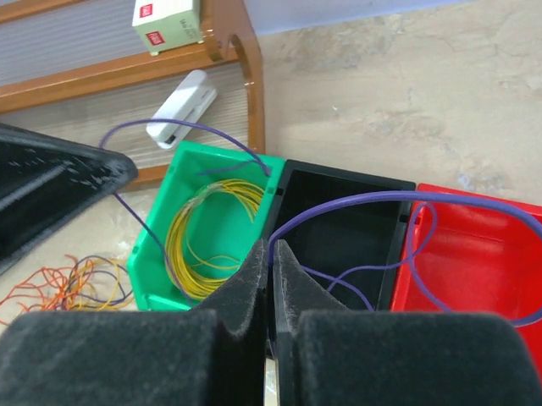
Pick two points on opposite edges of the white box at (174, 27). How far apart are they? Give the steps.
Actual span ≈ 5.5 cm
Edge pixels: (134, 27), (199, 27)
Span in pixels = 199 − 134 = 65 px
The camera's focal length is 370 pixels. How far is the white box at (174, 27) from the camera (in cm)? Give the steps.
Depth = focal length × actual span ÷ span in pixels = 370 × 5.5 ÷ 65 = 31.3 cm
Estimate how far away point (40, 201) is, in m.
0.173
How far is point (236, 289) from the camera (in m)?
0.091
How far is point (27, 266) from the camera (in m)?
0.481
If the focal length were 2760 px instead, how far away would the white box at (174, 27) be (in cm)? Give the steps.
Depth = focal length × actual span ÷ span in pixels = 2760 × 5.5 ÷ 65 = 233.5 cm
